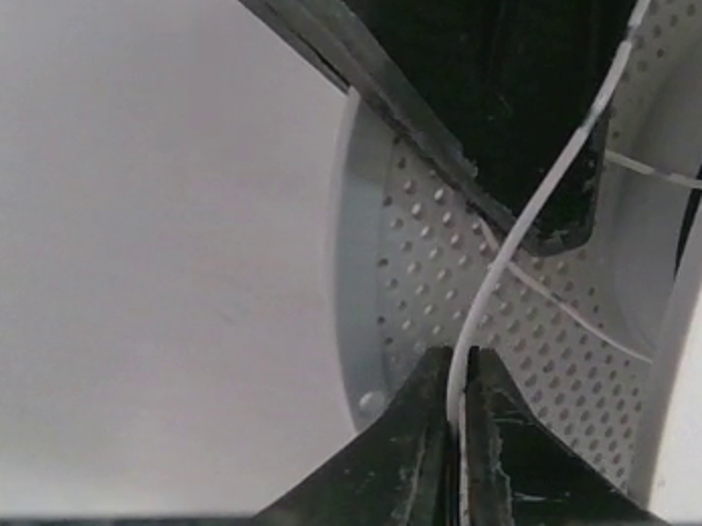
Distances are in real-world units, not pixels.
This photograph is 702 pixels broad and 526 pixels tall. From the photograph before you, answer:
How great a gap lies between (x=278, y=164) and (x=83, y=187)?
0.156 ft

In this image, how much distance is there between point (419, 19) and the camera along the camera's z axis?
0.376 ft

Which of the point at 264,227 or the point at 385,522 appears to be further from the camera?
the point at 264,227

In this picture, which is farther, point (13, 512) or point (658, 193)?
point (13, 512)

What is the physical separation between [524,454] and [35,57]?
0.173 m

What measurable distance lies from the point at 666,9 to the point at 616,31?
0.028 meters

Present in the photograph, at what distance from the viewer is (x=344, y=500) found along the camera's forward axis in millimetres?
84

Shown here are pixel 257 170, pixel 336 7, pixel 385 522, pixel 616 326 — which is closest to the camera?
pixel 385 522

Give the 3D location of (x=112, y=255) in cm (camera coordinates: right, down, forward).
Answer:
(-5.8, -0.2, 22.7)

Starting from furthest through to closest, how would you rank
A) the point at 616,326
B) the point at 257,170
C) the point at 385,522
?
the point at 257,170 > the point at 616,326 > the point at 385,522

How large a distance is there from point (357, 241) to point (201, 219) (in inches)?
3.54

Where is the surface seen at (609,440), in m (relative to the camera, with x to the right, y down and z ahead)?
(0.052, 0.036, 0.170)

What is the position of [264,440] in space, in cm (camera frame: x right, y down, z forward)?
(-2.2, 4.7, 23.4)

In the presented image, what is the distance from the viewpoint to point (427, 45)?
0.385ft

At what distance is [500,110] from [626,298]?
57mm

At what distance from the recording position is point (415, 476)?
0.090m

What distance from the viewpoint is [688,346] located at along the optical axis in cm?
8.2

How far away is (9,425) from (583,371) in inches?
5.80

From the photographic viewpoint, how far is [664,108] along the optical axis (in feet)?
0.511

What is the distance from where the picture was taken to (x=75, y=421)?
0.232 meters

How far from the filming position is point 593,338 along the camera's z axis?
165 mm

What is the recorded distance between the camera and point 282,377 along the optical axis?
9.15 inches

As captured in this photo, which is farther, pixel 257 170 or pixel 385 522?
pixel 257 170
